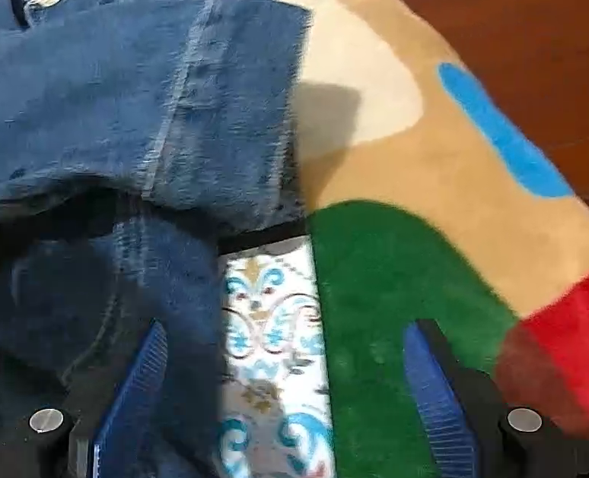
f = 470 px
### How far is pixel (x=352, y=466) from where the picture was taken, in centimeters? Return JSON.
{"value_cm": 13.7}

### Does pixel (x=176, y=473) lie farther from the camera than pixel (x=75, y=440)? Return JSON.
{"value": true}

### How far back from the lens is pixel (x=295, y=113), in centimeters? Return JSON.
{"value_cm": 21.7}

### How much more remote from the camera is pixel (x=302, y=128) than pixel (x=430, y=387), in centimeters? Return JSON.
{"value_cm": 11.5}

